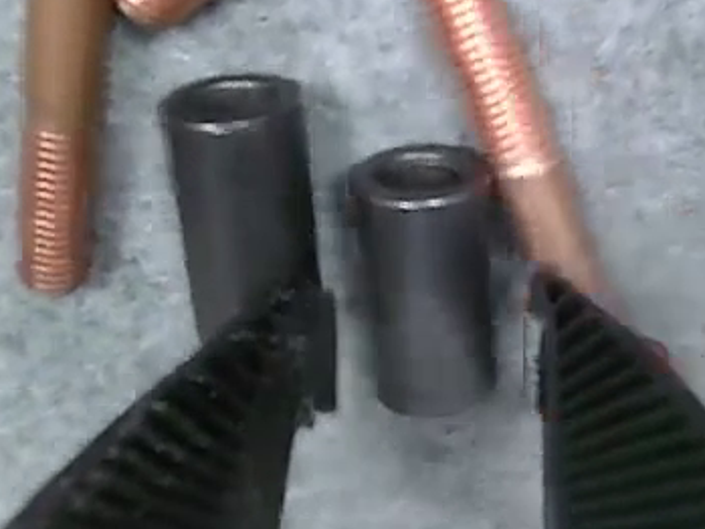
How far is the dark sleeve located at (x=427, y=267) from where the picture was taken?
11.4 cm
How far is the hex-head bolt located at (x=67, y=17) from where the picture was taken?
10.5 cm
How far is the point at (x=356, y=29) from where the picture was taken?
11.0 cm
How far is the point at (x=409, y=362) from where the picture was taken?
12.2 cm
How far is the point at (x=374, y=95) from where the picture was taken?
11.4 cm
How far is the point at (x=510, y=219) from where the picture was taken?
12.3 cm
